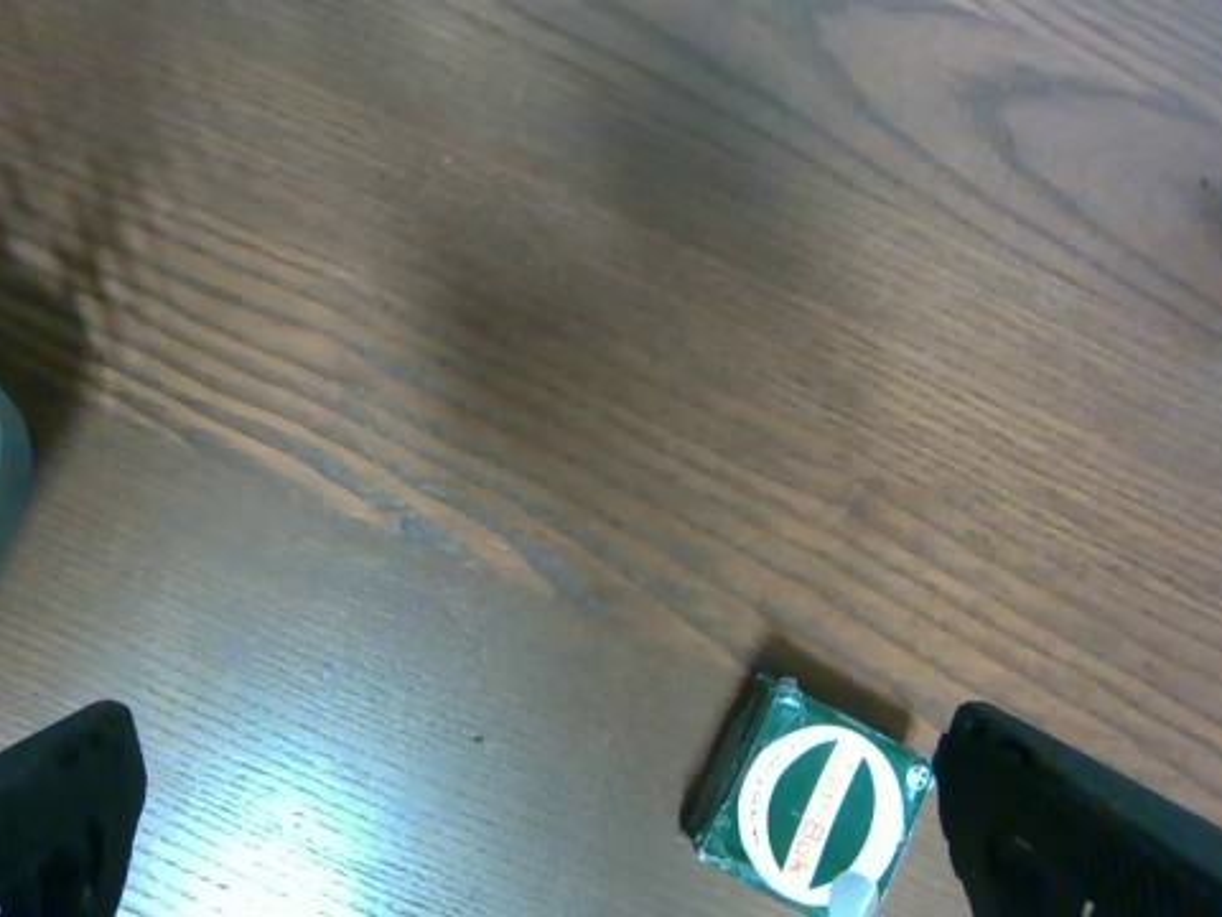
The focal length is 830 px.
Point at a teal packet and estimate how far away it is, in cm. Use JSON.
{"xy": [800, 813], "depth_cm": 26.6}
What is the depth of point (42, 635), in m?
0.275
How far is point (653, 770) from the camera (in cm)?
28.8
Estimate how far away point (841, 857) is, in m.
0.265
